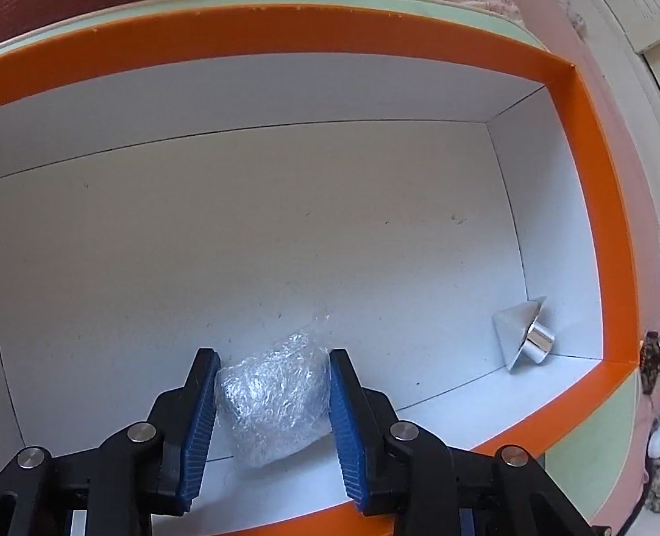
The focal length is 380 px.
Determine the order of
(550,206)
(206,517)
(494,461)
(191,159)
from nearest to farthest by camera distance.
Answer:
1. (494,461)
2. (206,517)
3. (191,159)
4. (550,206)

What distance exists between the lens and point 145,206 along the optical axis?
0.123 m

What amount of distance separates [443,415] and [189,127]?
0.148 meters

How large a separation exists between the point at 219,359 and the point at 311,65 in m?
0.103

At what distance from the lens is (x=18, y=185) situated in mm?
106

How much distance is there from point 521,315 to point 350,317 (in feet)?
0.270

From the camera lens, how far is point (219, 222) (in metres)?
0.131

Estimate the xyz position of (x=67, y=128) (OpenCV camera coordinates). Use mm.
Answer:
(-86, -48, 97)

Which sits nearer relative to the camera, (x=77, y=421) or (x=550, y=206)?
(x=77, y=421)

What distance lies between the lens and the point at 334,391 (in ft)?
0.360

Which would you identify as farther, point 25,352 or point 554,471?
point 554,471

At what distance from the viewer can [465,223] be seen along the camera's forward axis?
16.3 centimetres

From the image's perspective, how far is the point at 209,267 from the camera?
0.421 feet

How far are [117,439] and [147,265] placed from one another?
0.235ft

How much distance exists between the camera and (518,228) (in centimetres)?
17.2

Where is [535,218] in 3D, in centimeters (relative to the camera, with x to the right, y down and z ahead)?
(10.2, -2.3, 16.3)

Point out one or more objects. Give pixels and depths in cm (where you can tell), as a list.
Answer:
- crinkled plastic wad (274, 407): 11.4 cm
- silver cone (524, 337): 15.3 cm
- orange box (570, 175)

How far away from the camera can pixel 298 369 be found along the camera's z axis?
11.9cm
